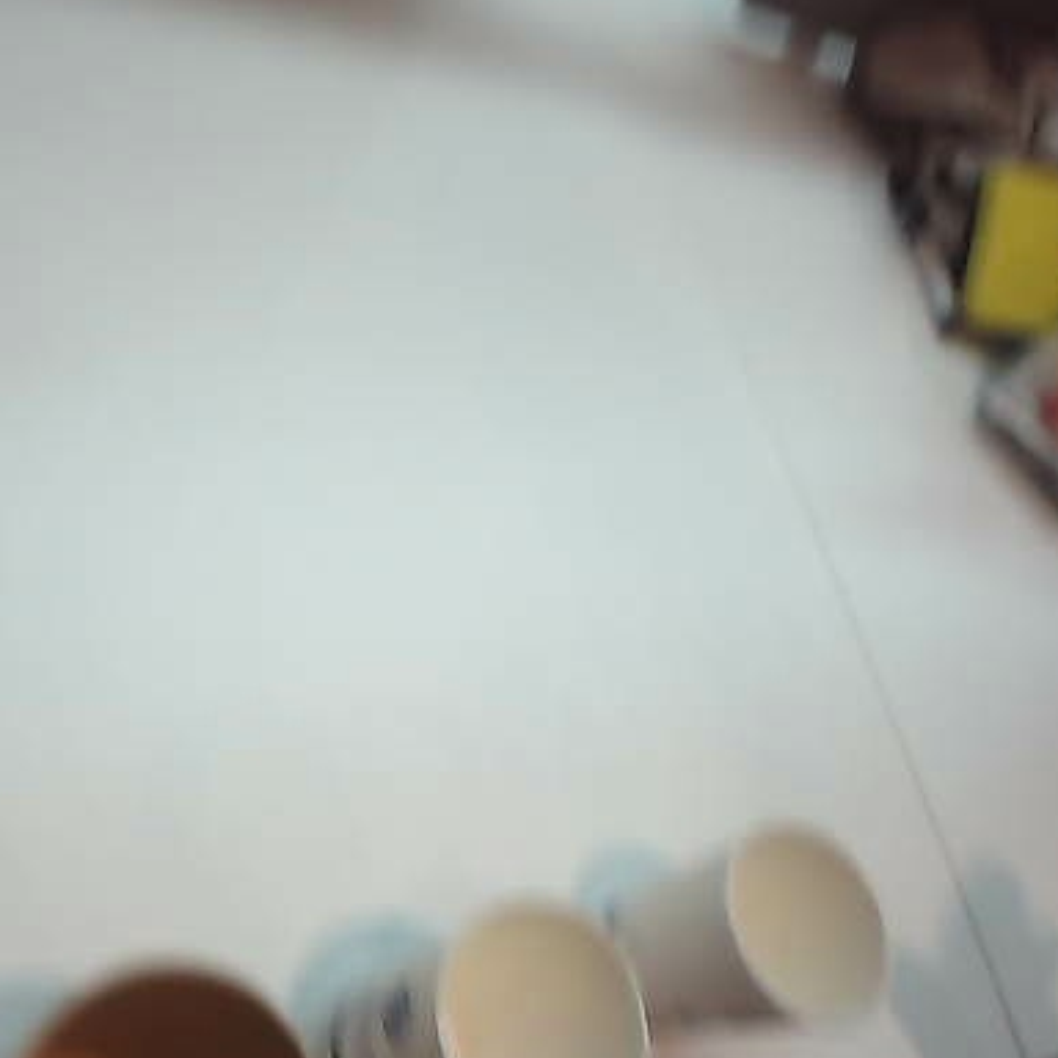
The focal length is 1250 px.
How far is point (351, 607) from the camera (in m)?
0.482
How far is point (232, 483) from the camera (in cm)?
47.7
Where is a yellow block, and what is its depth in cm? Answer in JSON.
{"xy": [1031, 213], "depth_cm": 82.6}
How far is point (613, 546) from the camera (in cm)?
57.6
